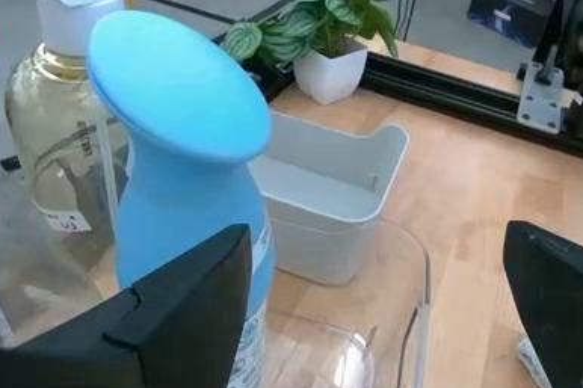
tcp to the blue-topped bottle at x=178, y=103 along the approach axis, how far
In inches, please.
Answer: 1.2 inches
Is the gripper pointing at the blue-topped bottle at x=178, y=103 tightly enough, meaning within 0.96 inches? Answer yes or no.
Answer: no
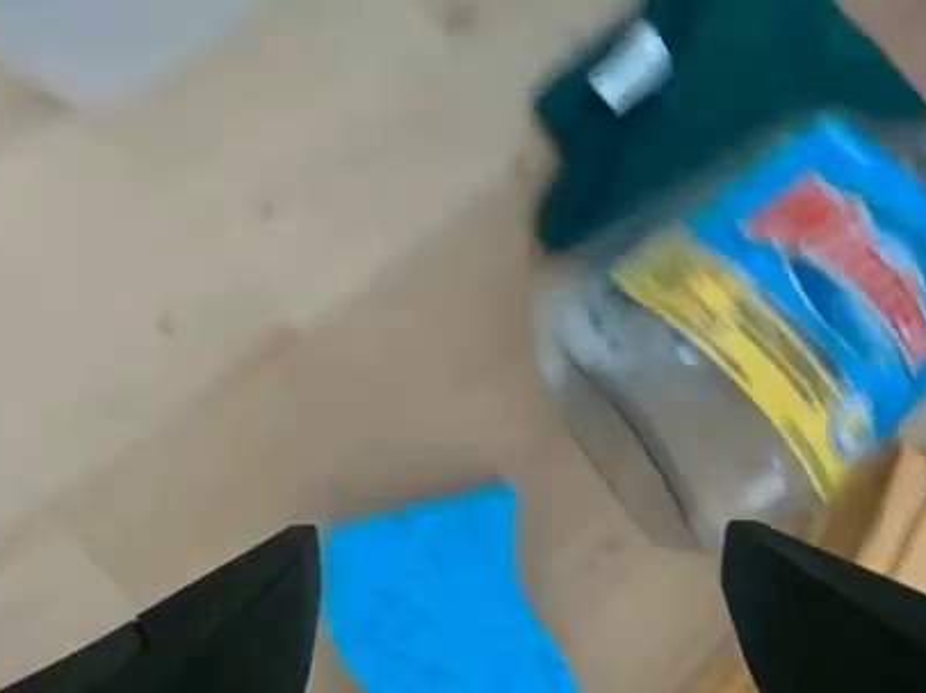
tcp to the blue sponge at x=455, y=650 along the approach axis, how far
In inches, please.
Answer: 4.5 inches
